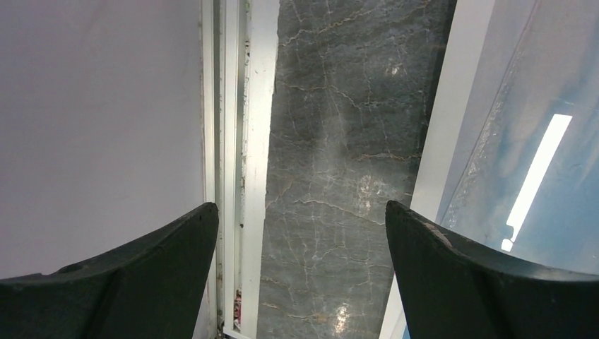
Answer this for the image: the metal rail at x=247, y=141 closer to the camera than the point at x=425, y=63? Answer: No
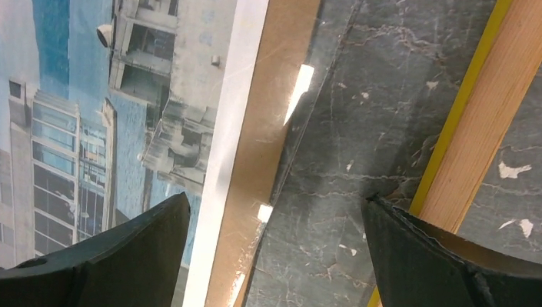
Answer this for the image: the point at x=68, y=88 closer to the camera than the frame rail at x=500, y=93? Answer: No
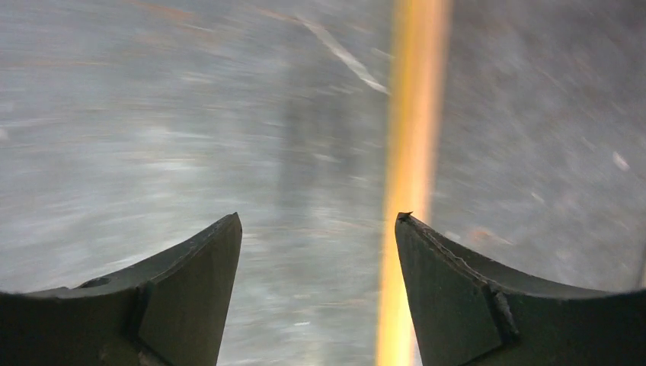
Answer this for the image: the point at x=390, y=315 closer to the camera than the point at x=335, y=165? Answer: No
